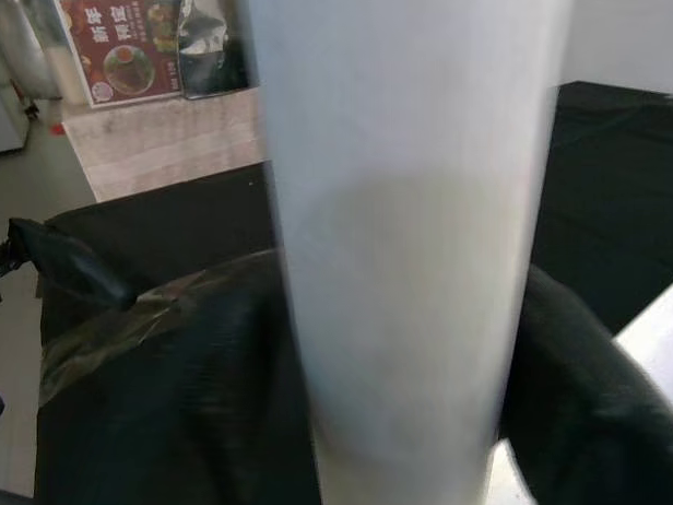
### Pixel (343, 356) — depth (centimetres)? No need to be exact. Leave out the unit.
6

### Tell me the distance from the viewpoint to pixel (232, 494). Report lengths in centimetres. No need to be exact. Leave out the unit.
6

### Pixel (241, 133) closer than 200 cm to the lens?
yes

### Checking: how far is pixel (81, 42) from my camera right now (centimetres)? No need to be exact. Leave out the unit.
68

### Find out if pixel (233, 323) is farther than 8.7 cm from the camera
no

